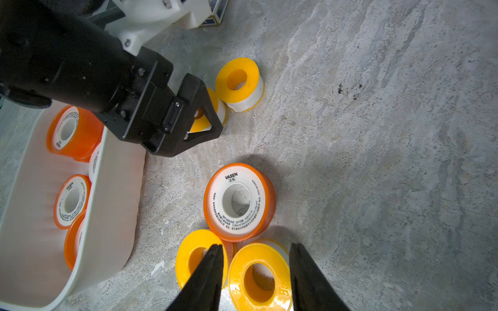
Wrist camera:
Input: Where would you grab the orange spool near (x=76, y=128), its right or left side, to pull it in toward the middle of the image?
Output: Right.
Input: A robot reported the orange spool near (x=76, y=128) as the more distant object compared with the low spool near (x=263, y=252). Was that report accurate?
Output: Yes.
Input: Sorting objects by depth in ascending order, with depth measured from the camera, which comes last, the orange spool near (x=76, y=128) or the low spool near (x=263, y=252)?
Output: The orange spool.
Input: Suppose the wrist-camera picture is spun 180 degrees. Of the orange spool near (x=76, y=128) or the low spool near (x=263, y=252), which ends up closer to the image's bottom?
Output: The orange spool.
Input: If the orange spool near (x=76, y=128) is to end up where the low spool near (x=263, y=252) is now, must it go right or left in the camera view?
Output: Right.
